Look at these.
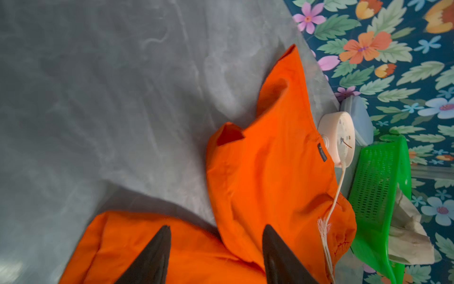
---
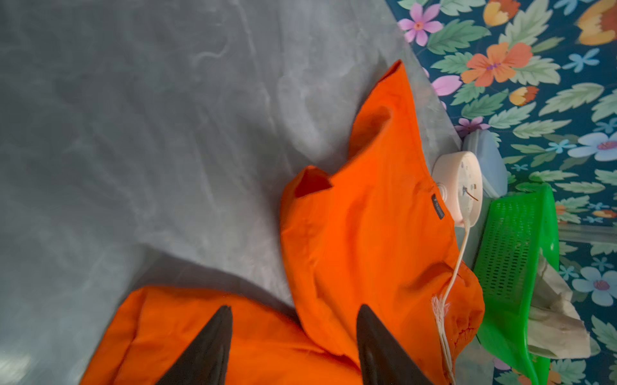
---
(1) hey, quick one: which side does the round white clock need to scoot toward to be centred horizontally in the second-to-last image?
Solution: left
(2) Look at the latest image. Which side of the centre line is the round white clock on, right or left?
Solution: right
